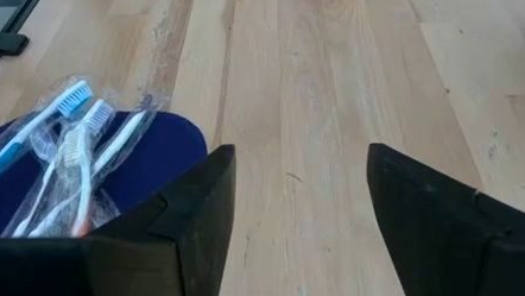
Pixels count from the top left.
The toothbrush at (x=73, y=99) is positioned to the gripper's left.
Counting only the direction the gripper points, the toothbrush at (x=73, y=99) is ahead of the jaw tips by 180 mm.
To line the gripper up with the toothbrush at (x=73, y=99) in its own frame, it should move 158 mm to the left and 53 mm down.
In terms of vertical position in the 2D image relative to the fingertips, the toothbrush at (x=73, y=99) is further up.
